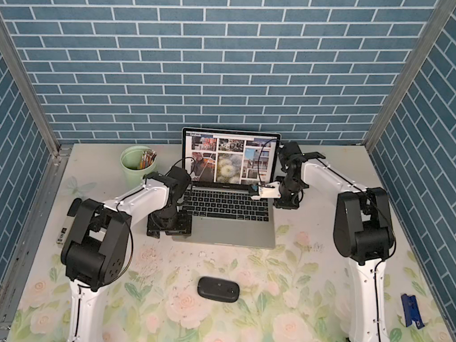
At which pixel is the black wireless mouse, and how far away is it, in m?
(210, 288), 0.872 m
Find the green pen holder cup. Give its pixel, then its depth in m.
(136, 162), 1.044 m
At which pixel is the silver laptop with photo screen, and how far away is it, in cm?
(222, 167), 106.4 cm
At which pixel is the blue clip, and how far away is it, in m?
(410, 305), 0.856 m
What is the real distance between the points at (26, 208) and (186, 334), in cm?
66.8
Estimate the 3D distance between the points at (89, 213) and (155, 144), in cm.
70.6
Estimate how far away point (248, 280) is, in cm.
90.5
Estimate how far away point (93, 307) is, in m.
0.587
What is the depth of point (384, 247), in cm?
62.6
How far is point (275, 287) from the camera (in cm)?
89.7
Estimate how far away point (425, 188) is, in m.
0.959
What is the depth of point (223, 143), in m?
1.023
